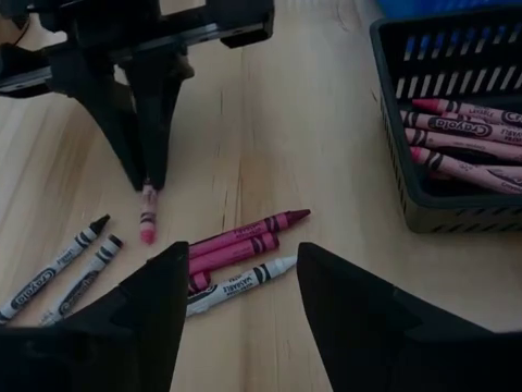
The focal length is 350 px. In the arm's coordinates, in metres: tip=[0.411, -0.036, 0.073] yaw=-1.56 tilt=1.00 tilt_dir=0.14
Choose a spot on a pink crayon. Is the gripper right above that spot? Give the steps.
Pink crayon: pixel (263, 243)
Spot straight below the gripper: (267, 329)
Gap right in the image ~ 0.002 m
Gap up in the image ~ 0.041 m
Image right, in the arm's axes = (cos(yaw), sin(yaw)) = (cos(-1.56), sin(-1.56)) = (0.011, -1.000)
Image up, in the arm's axes = (-sin(yaw), cos(yaw)) = (1.000, 0.011)
Move = gap right * image right + gap up * image up = 0.002 * (0.011, -1.000) + 0.041 * (1.000, 0.011) = (0.041, -0.002) m
Target = tip + move = (0.411, -0.036) + (0.041, -0.002) = (0.452, -0.038) m
Distance to move = sqrt(0.041**2 + (-0.002)**2) = 0.041 m
Lined up (within 0.02 m)? 0.041 >= 0.02, so no
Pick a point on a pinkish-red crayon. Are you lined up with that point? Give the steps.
Pinkish-red crayon: pixel (281, 221)
Spot straight below the gripper: (267, 329)
Gap right in the image ~ 0.014 m
Gap up in the image ~ 0.052 m
Image right, in the arm's axes = (cos(yaw), sin(yaw)) = (cos(-1.56), sin(-1.56)) = (0.011, -1.000)
Image up, in the arm's axes = (-sin(yaw), cos(yaw)) = (1.000, 0.011)
Move = gap right * image right + gap up * image up = 0.014 * (0.011, -1.000) + 0.052 * (1.000, 0.011) = (0.052, -0.013) m
Target = tip + move = (0.411, -0.036) + (0.052, -0.013) = (0.463, -0.049) m
Distance to move = sqrt(0.052**2 + (-0.013)**2) = 0.054 m
Lined up (within 0.02 m)? 0.054 >= 0.02, so no
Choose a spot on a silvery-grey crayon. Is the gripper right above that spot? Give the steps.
Silvery-grey crayon: pixel (12, 306)
Spot straight below the gripper: (267, 329)
Gap right in the image ~ -0.140 m
Gap up in the image ~ 0.020 m
Image right, in the arm's axes = (cos(yaw), sin(yaw)) = (cos(-1.56), sin(-1.56)) = (0.011, -1.000)
Image up, in the arm's axes = (-sin(yaw), cos(yaw)) = (1.000, 0.011)
Move = gap right * image right + gap up * image up = -0.140 * (0.011, -1.000) + 0.020 * (1.000, 0.011) = (0.018, 0.140) m
Target = tip + move = (0.411, -0.036) + (0.018, 0.140) = (0.429, 0.104) m
Distance to move = sqrt(0.018**2 + 0.140**2) = 0.141 m
Lined up (within 0.02 m)? 0.141 >= 0.02, so no
